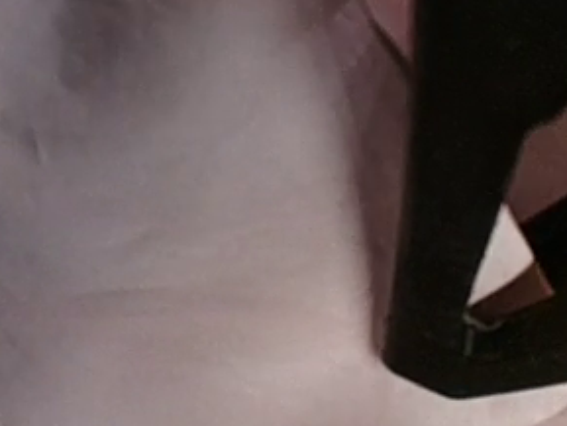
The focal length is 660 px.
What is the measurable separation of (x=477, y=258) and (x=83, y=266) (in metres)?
0.074

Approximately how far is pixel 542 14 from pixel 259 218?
0.082 metres

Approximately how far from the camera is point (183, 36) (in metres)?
0.116

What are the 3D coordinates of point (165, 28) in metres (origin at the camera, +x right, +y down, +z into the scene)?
(-0.021, -0.034, 0.116)

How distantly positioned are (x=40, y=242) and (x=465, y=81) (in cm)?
9.3

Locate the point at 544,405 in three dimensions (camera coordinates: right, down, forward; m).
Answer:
(0.045, 0.033, 0.105)

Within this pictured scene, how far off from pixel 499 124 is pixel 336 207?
0.070 meters

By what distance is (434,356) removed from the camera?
0.088 metres

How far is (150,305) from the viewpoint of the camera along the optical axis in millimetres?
111

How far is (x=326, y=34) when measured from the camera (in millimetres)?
116

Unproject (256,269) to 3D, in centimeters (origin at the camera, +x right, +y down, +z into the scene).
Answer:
(-0.5, 1.0, 11.1)

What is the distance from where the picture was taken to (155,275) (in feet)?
0.368

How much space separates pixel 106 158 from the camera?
0.378 ft

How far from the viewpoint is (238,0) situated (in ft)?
0.378

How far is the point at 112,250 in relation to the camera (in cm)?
11.3

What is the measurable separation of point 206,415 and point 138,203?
0.039m

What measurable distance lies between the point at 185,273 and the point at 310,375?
0.027 metres

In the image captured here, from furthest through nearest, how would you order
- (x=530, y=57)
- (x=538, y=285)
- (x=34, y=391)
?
1. (x=34, y=391)
2. (x=538, y=285)
3. (x=530, y=57)

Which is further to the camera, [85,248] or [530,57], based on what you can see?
[85,248]

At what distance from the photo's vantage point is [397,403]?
0.353 ft

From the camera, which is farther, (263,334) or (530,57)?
(263,334)

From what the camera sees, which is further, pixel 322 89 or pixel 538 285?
pixel 322 89

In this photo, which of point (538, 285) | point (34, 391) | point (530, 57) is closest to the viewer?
point (530, 57)
